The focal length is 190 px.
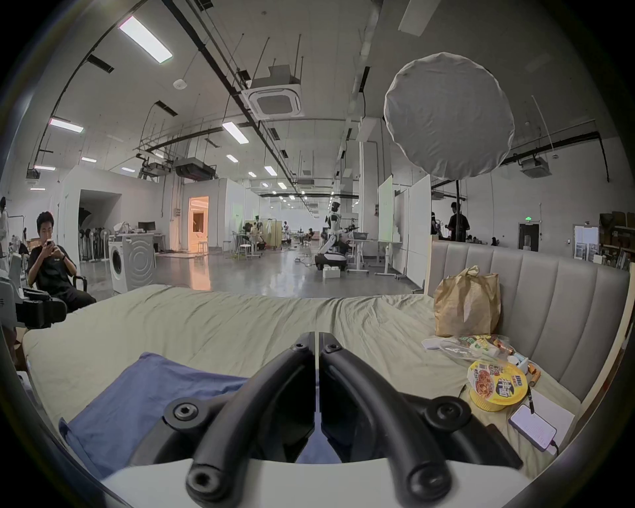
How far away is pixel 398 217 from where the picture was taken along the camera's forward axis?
12.699 ft

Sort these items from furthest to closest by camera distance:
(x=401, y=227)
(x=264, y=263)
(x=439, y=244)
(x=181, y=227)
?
1. (x=181, y=227)
2. (x=264, y=263)
3. (x=401, y=227)
4. (x=439, y=244)

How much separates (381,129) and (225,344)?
7350 mm

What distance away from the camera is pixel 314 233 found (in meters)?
7.08

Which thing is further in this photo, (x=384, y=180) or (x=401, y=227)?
(x=384, y=180)

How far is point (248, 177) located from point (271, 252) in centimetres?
354.4

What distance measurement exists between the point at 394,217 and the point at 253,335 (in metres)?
4.07

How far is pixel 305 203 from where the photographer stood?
7.17 meters

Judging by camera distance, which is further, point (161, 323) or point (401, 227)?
point (401, 227)

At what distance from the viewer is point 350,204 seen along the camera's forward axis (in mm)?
7055

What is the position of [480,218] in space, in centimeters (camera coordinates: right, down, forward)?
(683.3, -152.6, 584.1)

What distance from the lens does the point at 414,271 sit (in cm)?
293.9

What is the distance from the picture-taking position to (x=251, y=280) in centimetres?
333.5

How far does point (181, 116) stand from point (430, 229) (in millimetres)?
7365

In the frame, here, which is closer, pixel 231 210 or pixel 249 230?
pixel 249 230

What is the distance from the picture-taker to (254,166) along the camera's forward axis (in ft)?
23.53

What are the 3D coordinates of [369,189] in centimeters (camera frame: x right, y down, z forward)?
(168.5, -211.8, 573.5)

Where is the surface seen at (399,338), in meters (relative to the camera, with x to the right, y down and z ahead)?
(0.301, 0.307, 0.606)

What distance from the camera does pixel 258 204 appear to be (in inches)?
291.11

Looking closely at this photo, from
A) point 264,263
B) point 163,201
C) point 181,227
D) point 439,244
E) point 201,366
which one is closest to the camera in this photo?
point 201,366

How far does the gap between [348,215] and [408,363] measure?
694.5 cm

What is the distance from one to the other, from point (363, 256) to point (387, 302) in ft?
15.22

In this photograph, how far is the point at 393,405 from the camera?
0.149ft
